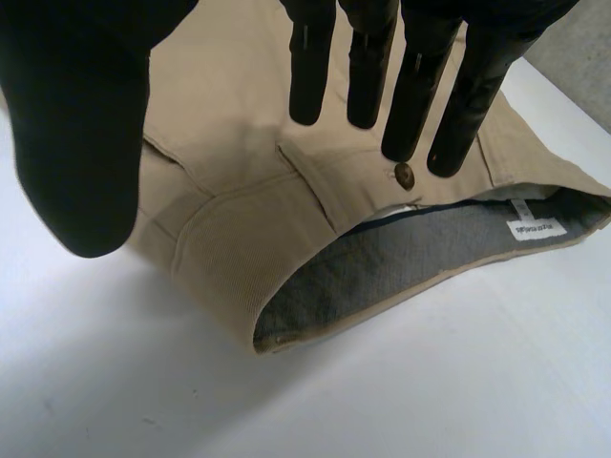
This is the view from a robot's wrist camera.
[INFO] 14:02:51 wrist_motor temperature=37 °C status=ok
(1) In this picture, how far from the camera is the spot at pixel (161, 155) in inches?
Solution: about 6.9 inches
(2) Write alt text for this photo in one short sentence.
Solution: Black gripper fingers hover over a tan garment with a buttoned waistband and a dark grey inner lining.
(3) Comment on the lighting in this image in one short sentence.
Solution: The light is soft, with a faint shadow falling on the surface at the lower left.
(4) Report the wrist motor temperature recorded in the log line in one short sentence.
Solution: The wrist motor temperature was 37 °C.
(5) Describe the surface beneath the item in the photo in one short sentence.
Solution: It is a smooth, plain white surface.
